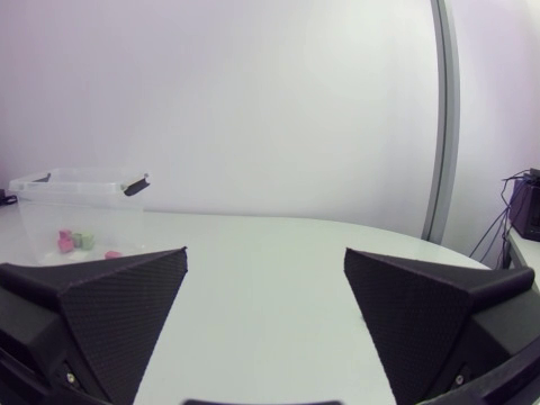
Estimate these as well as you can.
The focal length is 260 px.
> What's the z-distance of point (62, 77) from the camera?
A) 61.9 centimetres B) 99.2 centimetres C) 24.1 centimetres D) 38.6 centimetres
A
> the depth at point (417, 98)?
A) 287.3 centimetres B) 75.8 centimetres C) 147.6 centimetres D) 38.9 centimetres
B
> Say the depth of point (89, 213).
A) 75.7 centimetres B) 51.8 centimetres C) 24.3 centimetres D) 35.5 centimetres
D
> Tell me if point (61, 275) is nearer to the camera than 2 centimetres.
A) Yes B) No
B
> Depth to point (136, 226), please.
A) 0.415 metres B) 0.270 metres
A
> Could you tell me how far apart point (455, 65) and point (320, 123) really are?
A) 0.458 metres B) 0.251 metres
A
